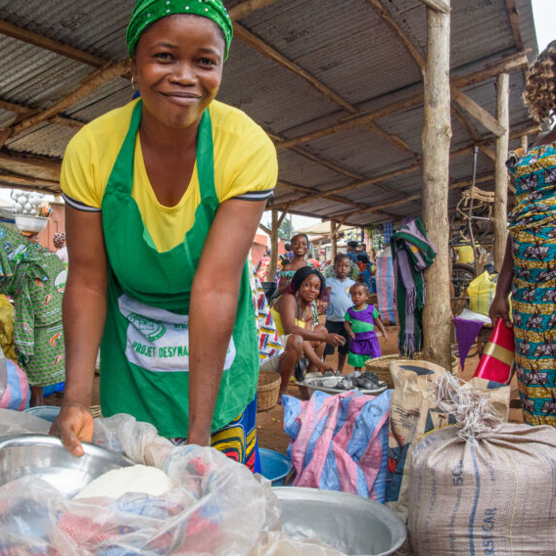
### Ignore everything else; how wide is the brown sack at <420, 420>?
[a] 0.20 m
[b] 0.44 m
b

